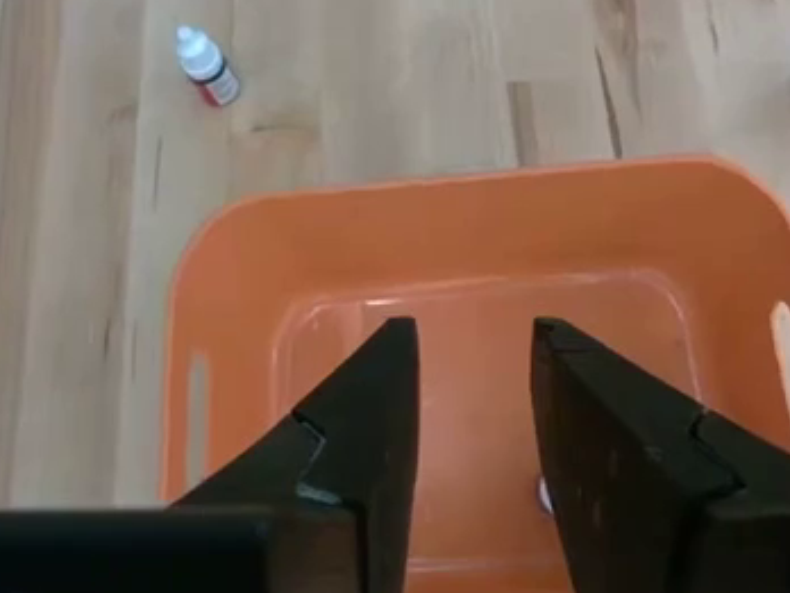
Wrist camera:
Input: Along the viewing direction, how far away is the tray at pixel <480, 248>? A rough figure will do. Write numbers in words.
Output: twenty-nine centimetres
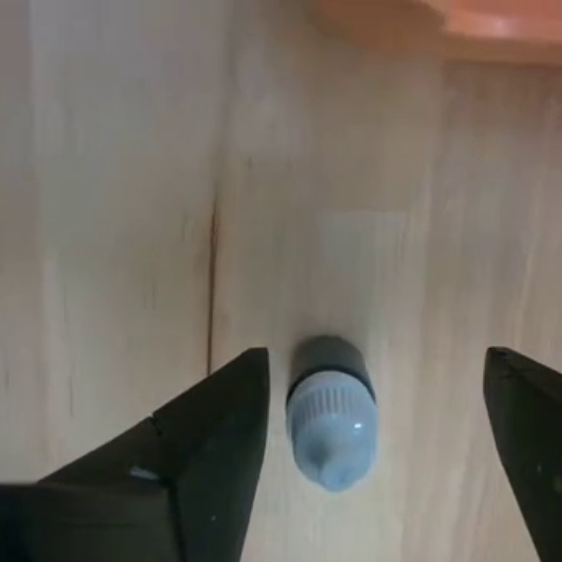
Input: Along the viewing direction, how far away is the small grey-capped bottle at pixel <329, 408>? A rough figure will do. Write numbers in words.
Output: ten centimetres
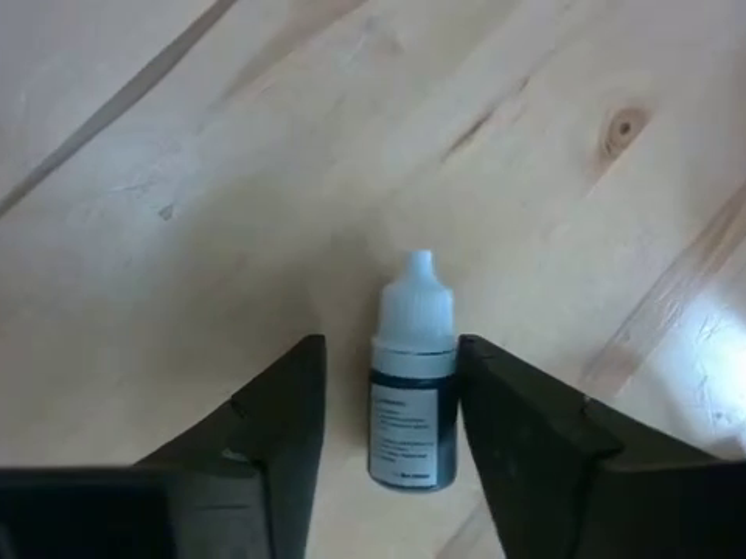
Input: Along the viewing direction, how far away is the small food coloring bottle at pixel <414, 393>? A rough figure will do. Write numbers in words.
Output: ten centimetres
